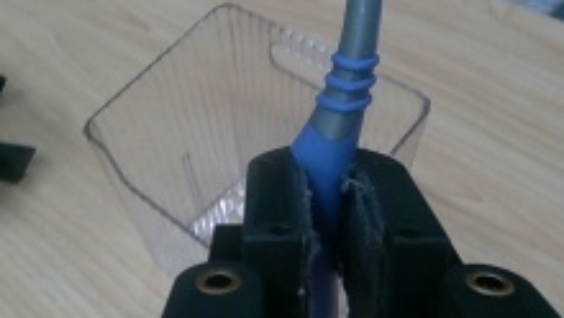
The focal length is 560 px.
Has the blue handle at (360, 6) got more than 4.3 cm of space between it and the camera?
=> yes
Please give distance of the blue handle at (360, 6) from the point at (444, 147).
=> 27.1 cm
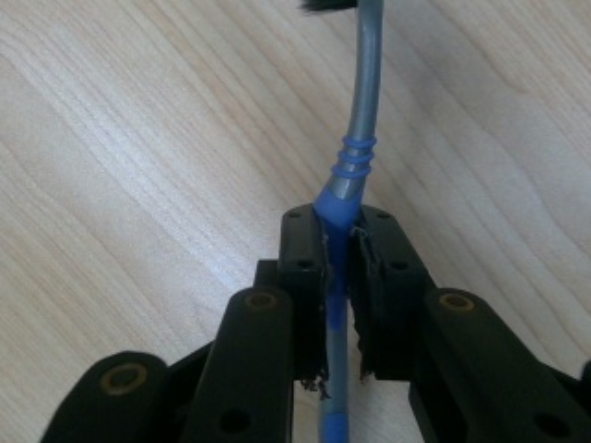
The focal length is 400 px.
Has the point at (508, 69) got more than 20 cm of space between it and the camera?
=> no
Please give distance of the point at (438, 69) from the toothbrush at (349, 167).
=> 6.1 cm
